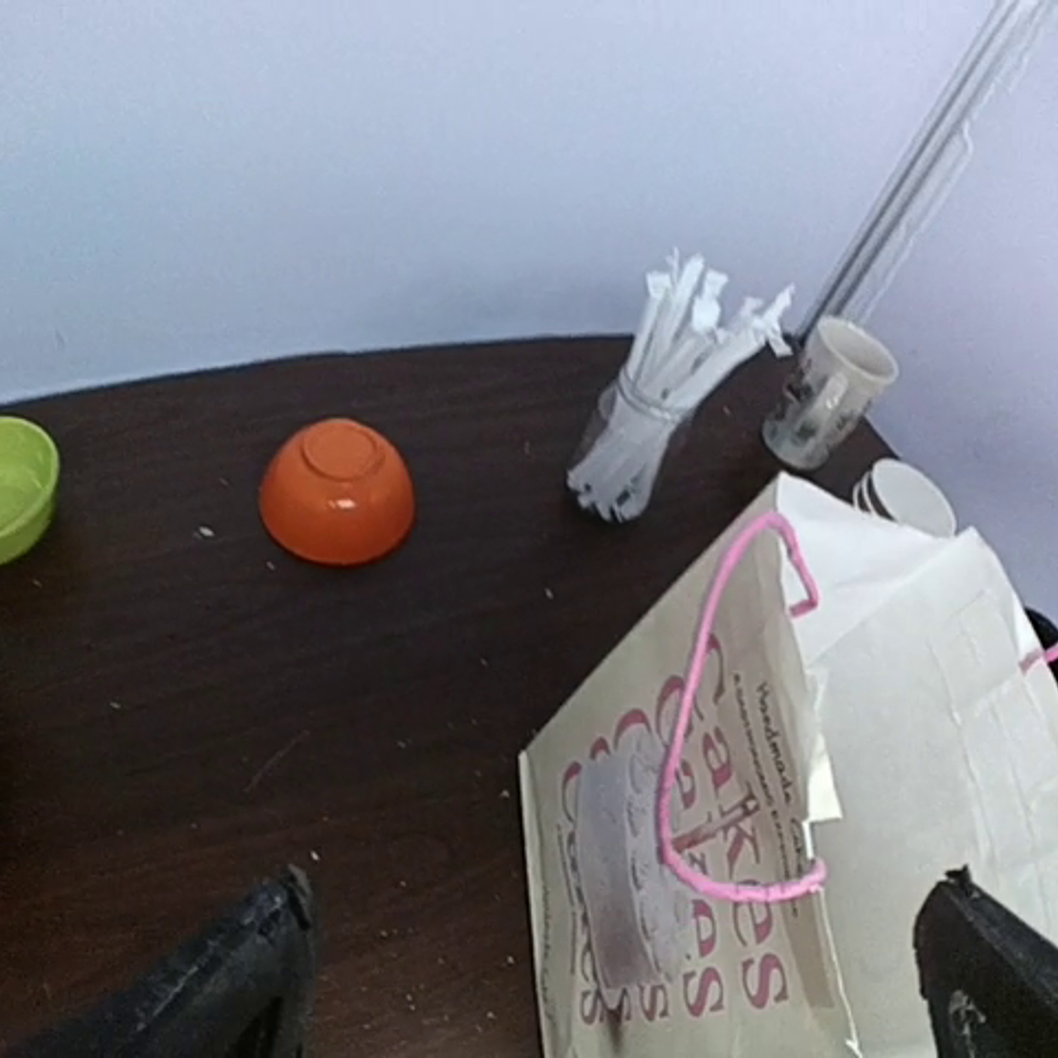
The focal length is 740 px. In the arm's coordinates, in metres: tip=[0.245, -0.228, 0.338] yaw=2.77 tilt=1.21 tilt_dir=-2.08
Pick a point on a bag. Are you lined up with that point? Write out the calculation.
Bag: pixel (876, 732)
Going straight down, the gripper lands at: (401, 1047)
Error right in the picture ≈ 0.176 m
Error up in the picture ≈ 0.133 m
Picture right, in the arm's axes = (cos(yaw), sin(yaw)) = (cos(2.77), sin(2.77)) = (-0.932, 0.363)
Picture up, in the arm's axes = (-sin(yaw), cos(yaw)) = (-0.363, -0.932)
Move = error right × picture right + error up × picture up = 0.176 × (-0.932, 0.363) + 0.133 × (-0.363, -0.932) = (-0.212, -0.060) m
New position = tip + move = (0.245, -0.228) + (-0.212, -0.060) = (0.033, -0.288) m
Length of the move = √((-0.212)² + (-0.060)²) = 0.220 m
Lined up (within 0.02 m)? 0.220 ≥ 0.02, so no
